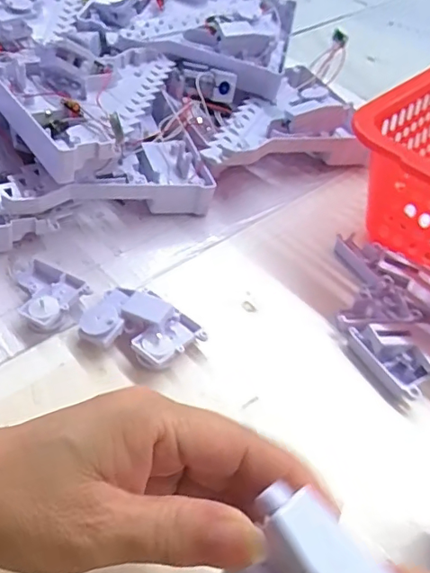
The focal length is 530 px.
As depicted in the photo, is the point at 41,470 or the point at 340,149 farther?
the point at 340,149

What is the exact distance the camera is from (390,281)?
14.29 inches

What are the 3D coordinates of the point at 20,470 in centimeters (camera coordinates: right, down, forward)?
(-6.2, 5.8, 16.3)

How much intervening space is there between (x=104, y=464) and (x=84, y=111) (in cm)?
28.0

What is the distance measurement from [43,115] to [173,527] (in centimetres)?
30.3

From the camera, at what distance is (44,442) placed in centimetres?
16.9

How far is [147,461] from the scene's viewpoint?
0.574ft

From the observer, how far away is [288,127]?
431 millimetres

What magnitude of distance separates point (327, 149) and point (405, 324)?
0.582 feet

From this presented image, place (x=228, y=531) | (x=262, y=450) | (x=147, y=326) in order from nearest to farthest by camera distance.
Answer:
(x=228, y=531)
(x=262, y=450)
(x=147, y=326)

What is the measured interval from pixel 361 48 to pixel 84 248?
18.02 inches

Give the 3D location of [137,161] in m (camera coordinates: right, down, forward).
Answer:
(-0.060, -0.096, 0.408)

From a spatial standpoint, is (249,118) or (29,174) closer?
(29,174)

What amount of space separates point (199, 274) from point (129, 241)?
0.061 m

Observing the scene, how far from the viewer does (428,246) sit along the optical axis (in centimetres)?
36.5

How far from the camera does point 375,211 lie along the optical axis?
0.383 metres

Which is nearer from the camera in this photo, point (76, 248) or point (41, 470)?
point (41, 470)

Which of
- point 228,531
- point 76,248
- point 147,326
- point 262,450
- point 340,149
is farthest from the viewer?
point 340,149

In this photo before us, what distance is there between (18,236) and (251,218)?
0.172m

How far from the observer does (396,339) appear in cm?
32.2

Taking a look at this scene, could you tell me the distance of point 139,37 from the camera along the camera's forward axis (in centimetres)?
48.5

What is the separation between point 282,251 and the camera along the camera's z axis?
38.8cm

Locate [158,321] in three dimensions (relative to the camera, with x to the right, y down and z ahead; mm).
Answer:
(-33, 20, 305)
